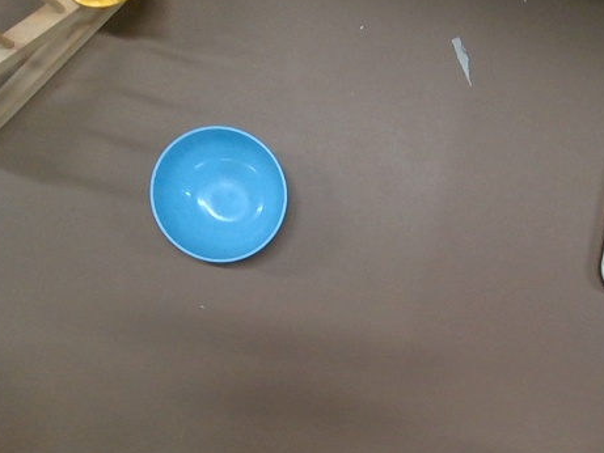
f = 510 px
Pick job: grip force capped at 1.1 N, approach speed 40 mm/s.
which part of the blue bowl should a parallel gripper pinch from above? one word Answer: rim
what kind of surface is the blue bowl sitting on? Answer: plain brownish-grey surface
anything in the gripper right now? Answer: nothing visible
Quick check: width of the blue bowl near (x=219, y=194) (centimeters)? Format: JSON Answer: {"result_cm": 13.5}
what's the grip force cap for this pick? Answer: 1.1 N
